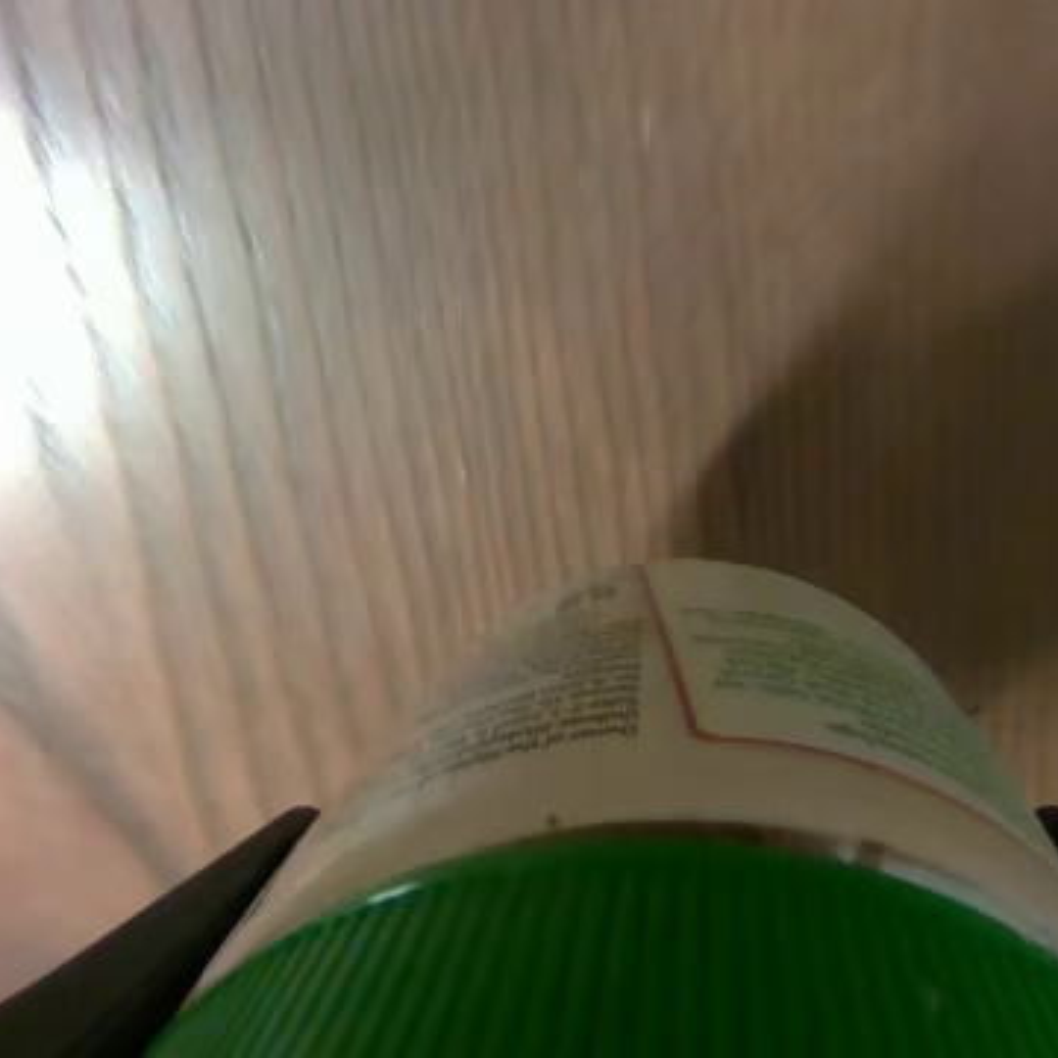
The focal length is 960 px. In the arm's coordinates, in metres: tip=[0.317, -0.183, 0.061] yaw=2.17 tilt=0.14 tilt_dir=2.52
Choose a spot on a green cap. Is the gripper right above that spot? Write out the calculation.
Green cap: pixel (680, 956)
Spot straight below the gripper: (596, 563)
Error right in the image ≈ -0.002 m
Error up in the image ≈ 0.027 m (measured parallel to the ground, though from here the point appears below the landing spot)
Image right, in the arm's axes = (cos(yaw), sin(yaw)) = (cos(2.17), sin(2.17)) = (-0.564, 0.826)
Image up, in the arm's axes = (-sin(yaw), cos(yaw)) = (-0.826, -0.564)
Move = error right · image right + error up · image up = -0.002 · (-0.564, 0.826) + 0.027 · (-0.826, -0.564) = (-0.021, -0.017) m
Target = tip + move = (0.317, -0.183) + (-0.021, -0.017) = (0.296, -0.200) m
Length of the move = √((-0.021)² + (-0.017)²) = 0.027 m
Lined up (within 0.02 m)? 0.027 ≥ 0.02, so no
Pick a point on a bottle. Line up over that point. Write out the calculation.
Bottle: pixel (695, 709)
Spot straight below the gripper: (596, 563)
Error right in the image ≈ 0.003 m
Error up in the image ≈ 0.027 m (measured parallel to the ground, though from here the point appears below the landing spot)
Image right, in the arm's axes = (cos(yaw), sin(yaw)) = (cos(2.17), sin(2.17)) = (-0.564, 0.826)
Image up, in the arm's axes = (-sin(yaw), cos(yaw)) = (-0.826, -0.564)
Move = error right · image right + error up · image up = 0.003 · (-0.564, 0.826) + 0.027 · (-0.826, -0.564) = (-0.024, -0.013) m
Target = tip + move = (0.317, -0.183) + (-0.024, -0.013) = (0.293, -0.196) m
Length of the move = √((-0.024)² + (-0.013)²) = 0.027 m
Lined up to begin with (within 0.02 m)? 0.027 ≥ 0.02, so no
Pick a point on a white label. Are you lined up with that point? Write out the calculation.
White label: pixel (794, 665)
Spot straight below the gripper: (596, 563)
Error right in the image ≈ 0.013 m
Error up in the image ≈ 0.025 m (measured parallel to the ground, though from here the point appears below the landing spot)
Image right, in the arm's axes = (cos(yaw), sin(yaw)) = (cos(2.17), sin(2.17)) = (-0.564, 0.826)
Image up, in the arm's axes = (-sin(yaw), cos(yaw)) = (-0.826, -0.564)
Move = error right · image right + error up · image up = 0.013 · (-0.564, 0.826) + 0.025 · (-0.826, -0.564) = (-0.028, -0.003) m
Target = tip + move = (0.317, -0.183) + (-0.028, -0.003) = (0.289, -0.186) m
Length of the move = √((-0.028)² + (-0.003)²) = 0.028 m
Lined up (within 0.02 m)? 0.028 ≥ 0.02, so no
